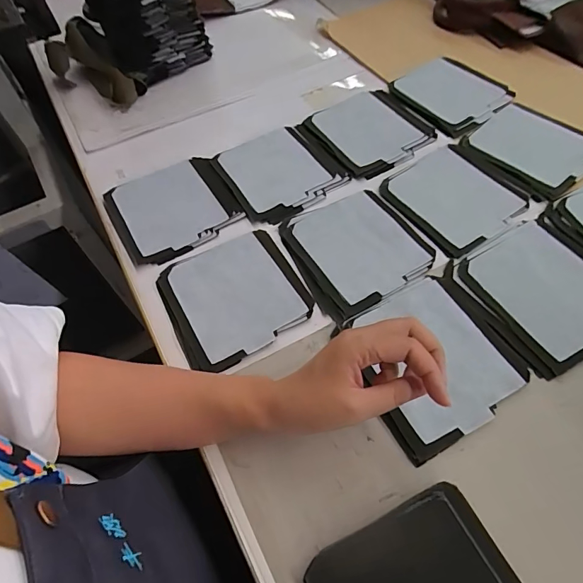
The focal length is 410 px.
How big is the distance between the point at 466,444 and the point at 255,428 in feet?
0.573

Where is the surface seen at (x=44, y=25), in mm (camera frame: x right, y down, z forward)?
(-347, -374, 573)

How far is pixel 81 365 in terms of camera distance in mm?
350

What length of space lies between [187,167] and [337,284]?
266 millimetres

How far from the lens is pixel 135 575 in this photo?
0.746ft

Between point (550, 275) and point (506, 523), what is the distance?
0.790ft

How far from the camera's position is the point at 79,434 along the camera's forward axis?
0.318m

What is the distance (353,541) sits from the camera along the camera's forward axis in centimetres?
29.6

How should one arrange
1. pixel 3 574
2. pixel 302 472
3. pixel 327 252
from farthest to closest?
1. pixel 327 252
2. pixel 302 472
3. pixel 3 574

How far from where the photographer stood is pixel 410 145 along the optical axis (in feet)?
1.756

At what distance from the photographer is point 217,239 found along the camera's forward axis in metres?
0.470

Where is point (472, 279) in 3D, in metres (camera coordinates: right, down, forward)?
(0.186, -0.013, 0.419)

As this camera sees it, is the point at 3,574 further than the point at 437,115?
No

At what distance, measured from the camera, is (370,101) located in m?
0.592

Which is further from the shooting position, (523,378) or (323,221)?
(323,221)

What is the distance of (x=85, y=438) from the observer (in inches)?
12.62

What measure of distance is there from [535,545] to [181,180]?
20.08 inches

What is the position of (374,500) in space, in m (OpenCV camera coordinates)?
(0.065, 0.164, 0.319)

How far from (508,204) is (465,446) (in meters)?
0.281

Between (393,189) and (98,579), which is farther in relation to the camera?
(393,189)

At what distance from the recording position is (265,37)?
74.8cm

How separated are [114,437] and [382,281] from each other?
0.930 ft

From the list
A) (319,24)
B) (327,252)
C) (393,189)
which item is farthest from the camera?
(319,24)
